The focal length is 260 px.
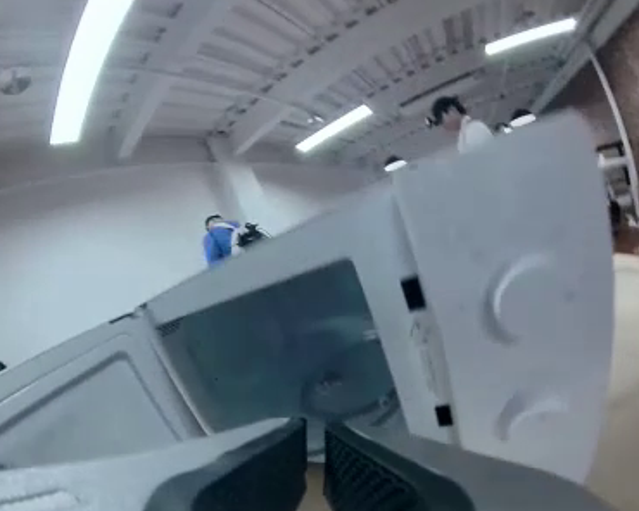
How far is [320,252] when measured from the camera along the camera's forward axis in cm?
15.5

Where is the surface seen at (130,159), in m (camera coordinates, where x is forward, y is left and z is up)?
(2.211, 1.827, 0.997)

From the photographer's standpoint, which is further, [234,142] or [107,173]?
[234,142]

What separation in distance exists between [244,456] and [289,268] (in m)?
0.12

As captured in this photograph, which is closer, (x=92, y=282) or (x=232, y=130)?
(x=92, y=282)

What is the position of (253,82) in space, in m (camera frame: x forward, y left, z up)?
(2.499, 0.671, 1.824)

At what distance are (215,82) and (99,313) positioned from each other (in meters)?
2.30

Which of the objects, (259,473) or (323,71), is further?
(323,71)

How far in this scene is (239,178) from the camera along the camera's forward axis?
306.6 cm

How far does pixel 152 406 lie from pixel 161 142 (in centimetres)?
307.4

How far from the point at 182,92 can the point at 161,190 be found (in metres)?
0.97

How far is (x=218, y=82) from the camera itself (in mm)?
2264

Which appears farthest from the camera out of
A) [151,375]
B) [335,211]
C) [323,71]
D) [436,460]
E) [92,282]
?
[323,71]

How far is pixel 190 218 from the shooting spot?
2.58 metres

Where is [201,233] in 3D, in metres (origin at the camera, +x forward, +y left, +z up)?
(2.623, 1.236, 0.250)

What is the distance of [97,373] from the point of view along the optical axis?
0.696 feet

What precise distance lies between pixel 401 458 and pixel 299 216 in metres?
3.70

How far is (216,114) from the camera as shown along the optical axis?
9.002 feet

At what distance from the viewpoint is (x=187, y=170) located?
2.69 m

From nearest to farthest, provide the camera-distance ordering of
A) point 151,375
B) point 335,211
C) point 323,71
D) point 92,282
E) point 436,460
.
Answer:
1. point 436,460
2. point 335,211
3. point 151,375
4. point 92,282
5. point 323,71

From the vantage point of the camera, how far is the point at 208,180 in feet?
9.39

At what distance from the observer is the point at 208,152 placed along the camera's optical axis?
2967mm

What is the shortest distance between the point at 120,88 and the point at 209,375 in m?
2.54
